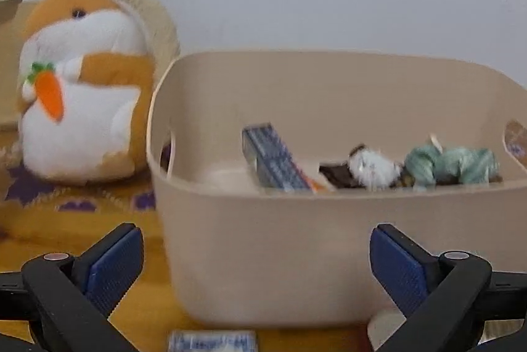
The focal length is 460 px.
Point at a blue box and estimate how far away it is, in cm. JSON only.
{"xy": [275, 156], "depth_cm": 33.8}
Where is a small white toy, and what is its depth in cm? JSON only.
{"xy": [373, 168], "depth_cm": 31.6}
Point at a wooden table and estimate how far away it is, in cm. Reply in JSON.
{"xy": [136, 310], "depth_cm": 28.0}
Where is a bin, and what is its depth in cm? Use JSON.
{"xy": [358, 249], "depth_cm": 22.5}
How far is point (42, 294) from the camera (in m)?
0.079
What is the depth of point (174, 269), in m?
0.251
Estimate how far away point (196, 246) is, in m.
0.226
